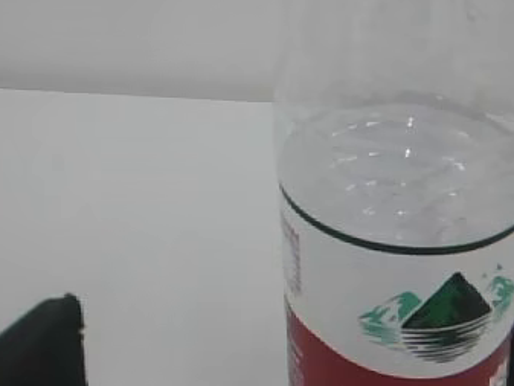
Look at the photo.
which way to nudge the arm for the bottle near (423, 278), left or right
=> Right.
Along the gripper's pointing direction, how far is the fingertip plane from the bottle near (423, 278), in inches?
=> 1.4in.
